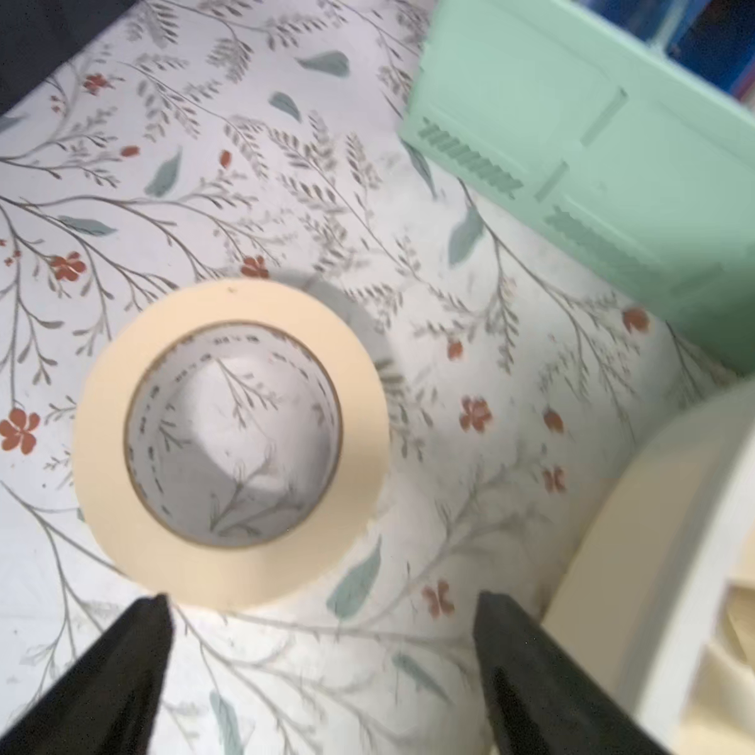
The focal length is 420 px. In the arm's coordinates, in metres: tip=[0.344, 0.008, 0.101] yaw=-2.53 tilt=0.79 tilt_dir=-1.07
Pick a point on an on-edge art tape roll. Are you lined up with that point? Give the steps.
On-edge art tape roll: pixel (231, 452)
Where the gripper would land if lowered straight down: (301, 582)
Error right in the image ≈ -0.029 m
Error up in the image ≈ 0.047 m
Image right, in the arm's axes = (cos(yaw), sin(yaw)) = (cos(-2.53), sin(-2.53)) = (-0.819, -0.574)
Image up, in the arm's axes = (-sin(yaw), cos(yaw)) = (0.574, -0.819)
Move = error right * image right + error up * image up = -0.029 * (-0.819, -0.574) + 0.047 * (0.574, -0.819) = (0.051, -0.022) m
Target = tip + move = (0.344, 0.008) + (0.051, -0.022) = (0.395, -0.014) m
Distance to move = sqrt(0.051^2 + (-0.022)^2) = 0.056 m
Lined up (within 0.02 m)? 0.056 >= 0.02, so no
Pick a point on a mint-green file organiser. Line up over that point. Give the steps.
Mint-green file organiser: pixel (689, 200)
Where the gripper would land if lowered straight down: (301, 582)
Error right in the image ≈ 0.158 m
Error up in the image ≈ 0.136 m
Image right, in the arm's axes = (cos(yaw), sin(yaw)) = (cos(-2.53), sin(-2.53)) = (-0.819, -0.574)
Image up, in the arm's axes = (-sin(yaw), cos(yaw)) = (0.574, -0.819)
Move = error right * image right + error up * image up = 0.158 * (-0.819, -0.574) + 0.136 * (0.574, -0.819) = (-0.051, -0.202) m
Target = tip + move = (0.344, 0.008) + (-0.051, -0.202) = (0.293, -0.194) m
Distance to move = sqrt((-0.051)^2 + (-0.202)^2) = 0.208 m
Lined up already (within 0.02 m)? 0.208 >= 0.02, so no
